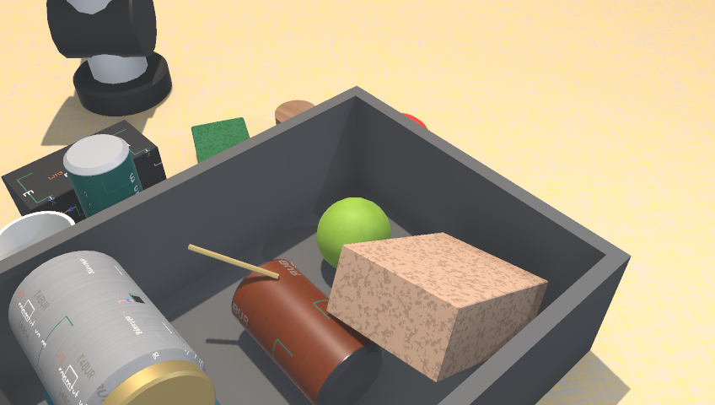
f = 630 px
### Give me the range from the camera to the box at x=433, y=300.
Looks like 41.5 centimetres.

### What depth does the camera see the can at x=306, y=335 at?
Depth: 46.8 centimetres.

### What distance is point x=288, y=127 from the camera at?
Depth: 56.7 centimetres.

### How far back from the lens is point x=80, y=355?
I'd say 38.0 centimetres.

### Work out whether point x=190, y=207 or point x=385, y=69 is the more distant one.
Point x=385, y=69 is the more distant one.

